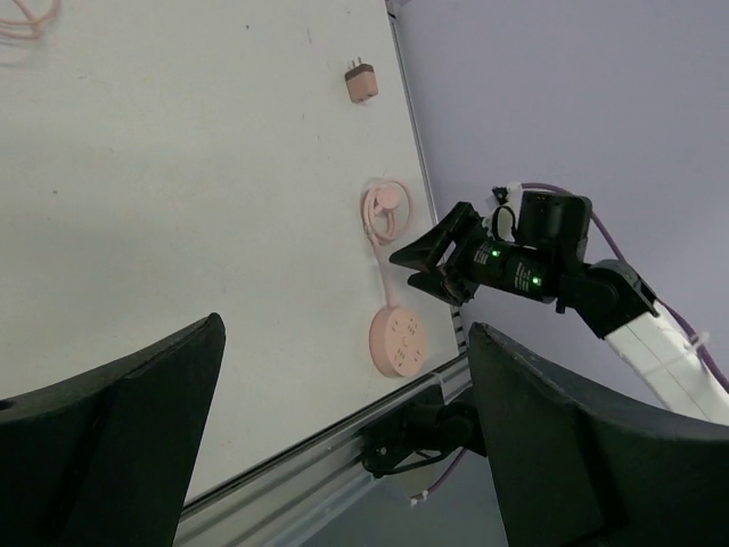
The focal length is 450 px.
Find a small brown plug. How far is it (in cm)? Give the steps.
Location: (360, 79)
Endpoints: (356, 64), (365, 99)
Size in the image = sqrt((365 - 356)^2 + (99 - 64)^2) = 36 px
Physical size ≈ 5.4 cm
Depth = focal length * physical size / size in the image = 450 * 5.4 / 36 = 67.5 cm
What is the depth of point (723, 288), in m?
0.629
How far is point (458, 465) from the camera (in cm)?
74.5
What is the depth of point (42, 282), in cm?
33.9
